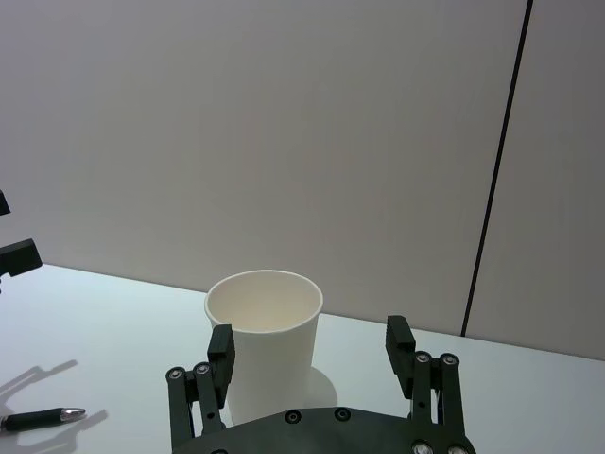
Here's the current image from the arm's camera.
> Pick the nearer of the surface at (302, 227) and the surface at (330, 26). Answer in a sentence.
Between the surface at (302, 227) and the surface at (330, 26), the one more in the foreground is the surface at (330, 26).
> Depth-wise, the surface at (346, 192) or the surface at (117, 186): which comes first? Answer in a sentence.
Of the two, the surface at (346, 192) and the surface at (117, 186), the one nearest the camera is the surface at (346, 192).
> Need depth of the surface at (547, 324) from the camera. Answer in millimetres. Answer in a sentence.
Relative to the camera, the surface at (547, 324) sits at a depth of 402mm.
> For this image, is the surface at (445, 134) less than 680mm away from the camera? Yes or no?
yes
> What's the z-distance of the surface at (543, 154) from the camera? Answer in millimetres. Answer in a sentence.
The scene depth at the surface at (543, 154) is 347mm.
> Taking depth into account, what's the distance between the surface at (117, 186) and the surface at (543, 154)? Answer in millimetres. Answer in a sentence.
The Euclidean distance from the surface at (117, 186) to the surface at (543, 154) measures 487mm.
